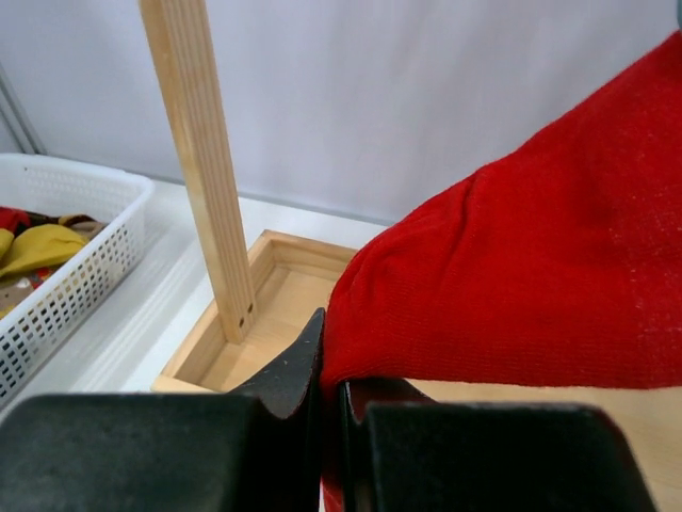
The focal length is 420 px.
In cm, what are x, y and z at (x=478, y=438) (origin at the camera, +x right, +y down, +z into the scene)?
(1.1, 1.4, 3.2)

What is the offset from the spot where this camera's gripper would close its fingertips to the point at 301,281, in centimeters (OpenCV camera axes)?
(-4.7, 0.7, 37.8)

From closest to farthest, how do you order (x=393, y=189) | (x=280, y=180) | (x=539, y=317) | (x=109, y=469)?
1. (x=109, y=469)
2. (x=539, y=317)
3. (x=393, y=189)
4. (x=280, y=180)

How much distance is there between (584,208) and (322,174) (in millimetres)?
572

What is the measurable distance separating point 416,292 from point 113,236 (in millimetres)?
457

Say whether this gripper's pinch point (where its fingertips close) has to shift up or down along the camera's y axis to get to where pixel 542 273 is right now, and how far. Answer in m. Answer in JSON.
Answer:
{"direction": "up", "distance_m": 0.017}

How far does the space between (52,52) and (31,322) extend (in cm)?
48.9

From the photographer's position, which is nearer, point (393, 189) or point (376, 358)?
point (376, 358)

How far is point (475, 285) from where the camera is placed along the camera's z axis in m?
0.09

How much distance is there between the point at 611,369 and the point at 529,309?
1.7 centimetres

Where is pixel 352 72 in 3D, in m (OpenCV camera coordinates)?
(0.014, -0.236, 0.524)

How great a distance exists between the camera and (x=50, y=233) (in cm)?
46.9

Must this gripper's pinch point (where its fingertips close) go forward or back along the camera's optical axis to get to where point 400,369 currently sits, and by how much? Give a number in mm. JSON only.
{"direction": "back", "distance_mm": 64}

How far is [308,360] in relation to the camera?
9.8cm

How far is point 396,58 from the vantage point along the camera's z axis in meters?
0.50

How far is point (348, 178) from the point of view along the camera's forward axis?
628 millimetres

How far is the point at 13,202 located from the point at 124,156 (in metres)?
0.21

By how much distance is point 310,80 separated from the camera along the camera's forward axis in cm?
54.8

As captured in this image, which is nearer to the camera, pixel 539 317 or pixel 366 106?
pixel 539 317

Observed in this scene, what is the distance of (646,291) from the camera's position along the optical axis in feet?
0.25

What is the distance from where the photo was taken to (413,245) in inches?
4.04

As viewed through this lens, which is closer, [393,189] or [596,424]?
[596,424]

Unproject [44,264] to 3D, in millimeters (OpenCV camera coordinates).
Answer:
(-318, 5, 442)

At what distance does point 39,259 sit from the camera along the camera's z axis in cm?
43.7

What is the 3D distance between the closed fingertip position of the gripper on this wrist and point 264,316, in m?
0.35

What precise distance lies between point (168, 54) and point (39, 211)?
0.46 m

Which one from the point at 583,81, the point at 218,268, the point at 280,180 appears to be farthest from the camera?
the point at 280,180
